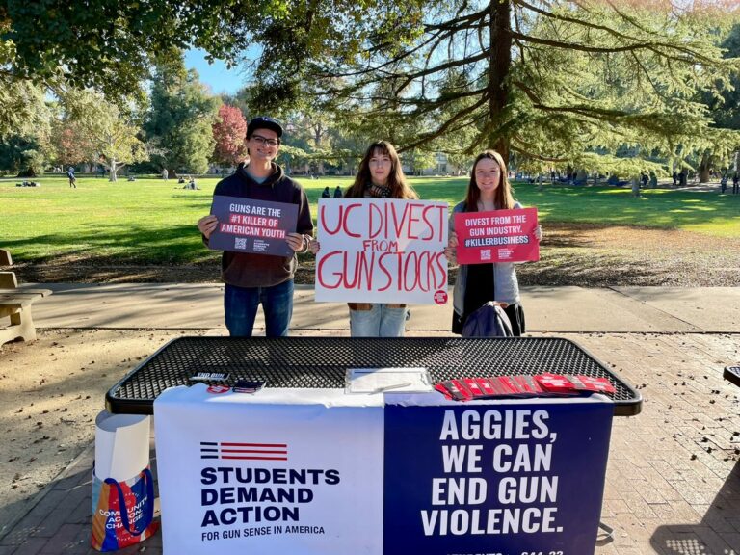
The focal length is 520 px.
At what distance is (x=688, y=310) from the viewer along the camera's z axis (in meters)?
7.17

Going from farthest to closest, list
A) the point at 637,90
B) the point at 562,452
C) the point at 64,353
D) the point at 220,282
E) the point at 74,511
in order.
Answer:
the point at 637,90 → the point at 220,282 → the point at 64,353 → the point at 74,511 → the point at 562,452

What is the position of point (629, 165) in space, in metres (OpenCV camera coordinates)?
(5.79, -2.50, 11.66)

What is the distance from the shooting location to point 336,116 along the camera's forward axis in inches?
459

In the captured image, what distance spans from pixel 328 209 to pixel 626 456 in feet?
8.61

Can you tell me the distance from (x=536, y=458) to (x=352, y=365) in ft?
3.13

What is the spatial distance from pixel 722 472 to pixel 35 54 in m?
6.59

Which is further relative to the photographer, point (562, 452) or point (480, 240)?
point (480, 240)

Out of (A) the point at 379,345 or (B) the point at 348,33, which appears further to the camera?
(B) the point at 348,33

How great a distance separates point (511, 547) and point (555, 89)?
35.9 feet

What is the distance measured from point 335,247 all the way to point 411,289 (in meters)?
0.61

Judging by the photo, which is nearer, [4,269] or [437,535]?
[437,535]

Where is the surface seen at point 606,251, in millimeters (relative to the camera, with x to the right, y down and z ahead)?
(5664, -634, 12523)

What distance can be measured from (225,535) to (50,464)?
1.88 metres

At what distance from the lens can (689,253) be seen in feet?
39.5

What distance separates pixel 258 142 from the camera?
3.28m

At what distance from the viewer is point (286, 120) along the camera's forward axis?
1298 centimetres

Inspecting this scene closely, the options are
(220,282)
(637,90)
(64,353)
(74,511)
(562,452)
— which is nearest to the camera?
(562,452)

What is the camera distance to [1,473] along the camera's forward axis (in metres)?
3.27

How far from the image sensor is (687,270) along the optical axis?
10.0 metres

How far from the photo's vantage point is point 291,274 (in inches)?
142

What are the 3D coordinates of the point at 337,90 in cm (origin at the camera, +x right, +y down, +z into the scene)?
(-69, -403, 1124)

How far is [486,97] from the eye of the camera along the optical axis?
36.4ft
